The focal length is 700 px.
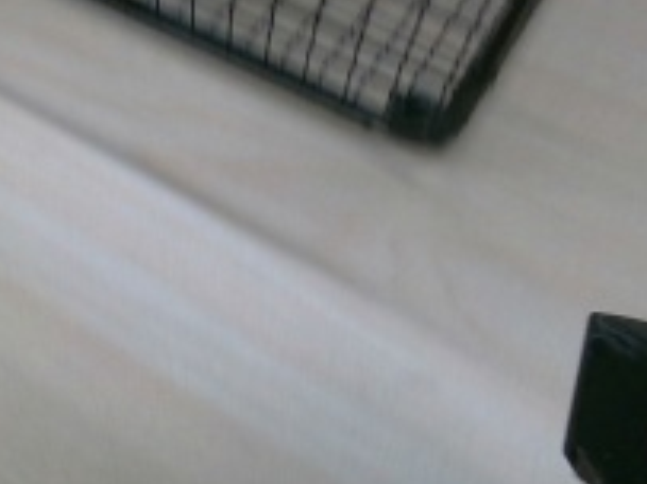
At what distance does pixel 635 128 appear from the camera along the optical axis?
0.239 m

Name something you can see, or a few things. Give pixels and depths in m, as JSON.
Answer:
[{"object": "basket", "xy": [419, 106], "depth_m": 0.219}]

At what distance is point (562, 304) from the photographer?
19.6cm

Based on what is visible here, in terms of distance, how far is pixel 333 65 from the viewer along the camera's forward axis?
229mm

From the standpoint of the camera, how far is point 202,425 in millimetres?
157

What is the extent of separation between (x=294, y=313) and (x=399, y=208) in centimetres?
4.7

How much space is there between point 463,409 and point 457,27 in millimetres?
136

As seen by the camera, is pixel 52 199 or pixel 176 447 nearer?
pixel 176 447

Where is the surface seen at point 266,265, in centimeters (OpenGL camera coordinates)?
(-1.6, -0.6, -18.4)

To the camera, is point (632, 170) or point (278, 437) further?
point (632, 170)

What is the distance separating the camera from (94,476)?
0.145 meters

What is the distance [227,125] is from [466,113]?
0.071 metres

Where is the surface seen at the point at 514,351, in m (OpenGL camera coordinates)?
(0.047, -0.028, -0.185)

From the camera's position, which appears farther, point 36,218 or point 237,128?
point 237,128

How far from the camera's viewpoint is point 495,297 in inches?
7.59

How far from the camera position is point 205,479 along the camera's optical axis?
15.1 cm

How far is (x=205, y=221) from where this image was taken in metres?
0.188
